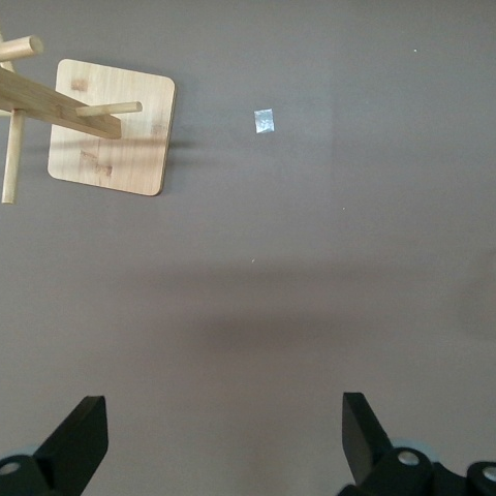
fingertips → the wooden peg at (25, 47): 221 mm
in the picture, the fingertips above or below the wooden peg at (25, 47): below
